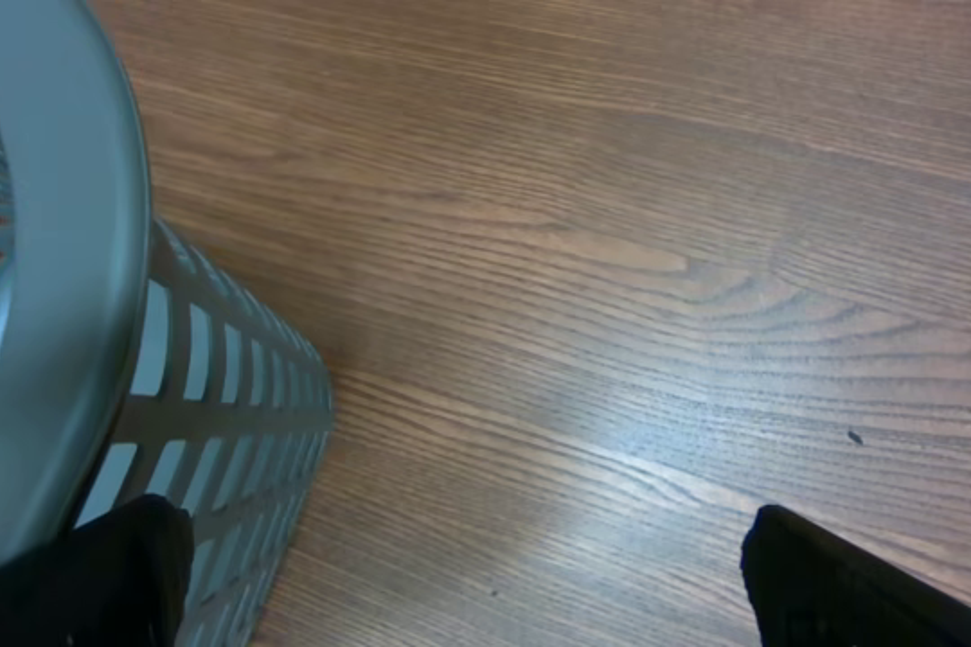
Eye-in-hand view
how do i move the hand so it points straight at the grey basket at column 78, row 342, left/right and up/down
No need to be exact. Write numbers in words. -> fifty-two millimetres to the left and thirty-five millimetres up
